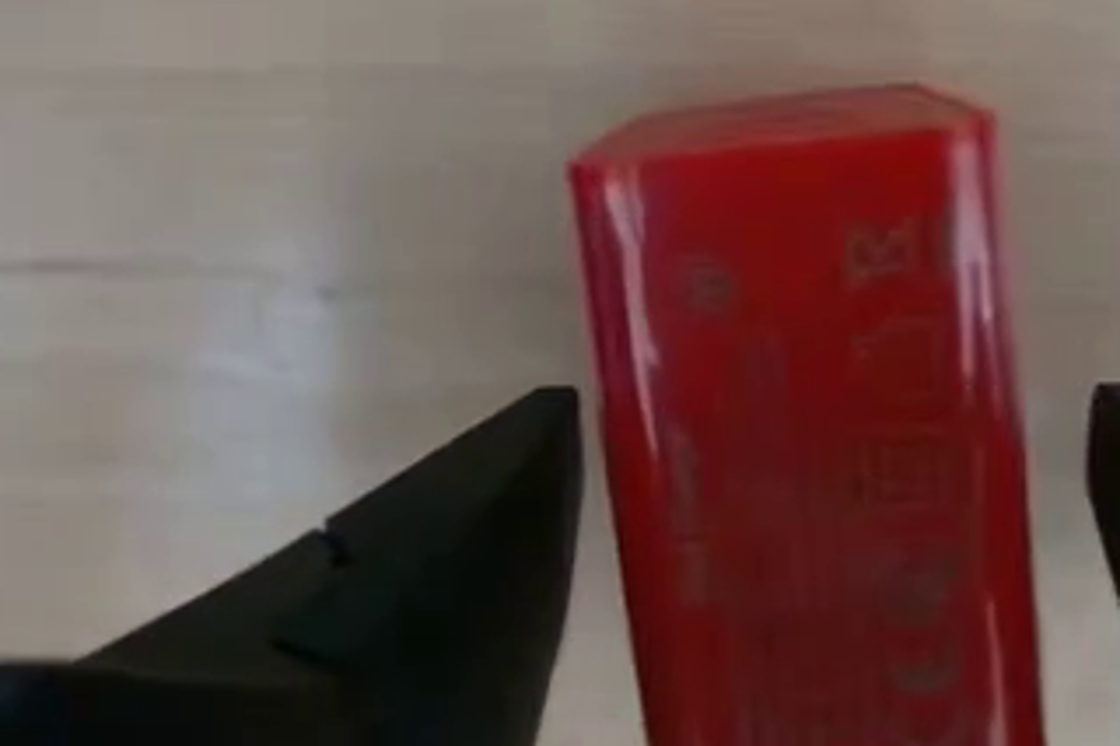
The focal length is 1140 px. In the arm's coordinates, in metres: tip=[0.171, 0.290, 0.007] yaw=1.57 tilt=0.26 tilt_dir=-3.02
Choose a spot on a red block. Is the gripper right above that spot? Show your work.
Red block: pixel (813, 460)
Spot straight below the gripper: (832, 433)
Gap right in the image: about -0.003 m
Gap up in the image: about 0.009 m (measured in the arm's xy plane; from this camera angle, the point appears below the landing spot)
Image right, in the arm's axes = (cos(yaw), sin(yaw)) = (cos(1.57), sin(1.57)) = (0.001, 1.000)
Image up, in the arm's axes = (-sin(yaw), cos(yaw)) = (-1.000, 0.001)
Move = gap right * image right + gap up * image up = -0.003 * (0.001, 1.000) + 0.009 * (-1.000, 0.001) = (-0.009, -0.003) m
New position = tip + move = (0.171, 0.290) + (-0.009, -0.003) = (0.162, 0.287) m
Distance to move = sqrt((-0.009)^2 + (-0.003)^2) = 0.009 m
Lined up (within 0.02 m)? 0.009 < 0.02, so yes
